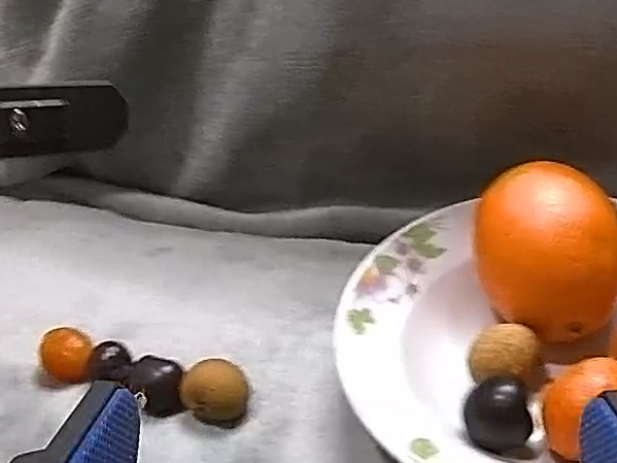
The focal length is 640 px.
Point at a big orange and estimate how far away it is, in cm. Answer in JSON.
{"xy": [547, 239], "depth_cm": 23.2}
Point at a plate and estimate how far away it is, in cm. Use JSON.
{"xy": [410, 313], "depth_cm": 26.4}
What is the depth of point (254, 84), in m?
0.313
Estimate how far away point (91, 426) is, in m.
0.097
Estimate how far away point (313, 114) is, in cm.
31.0
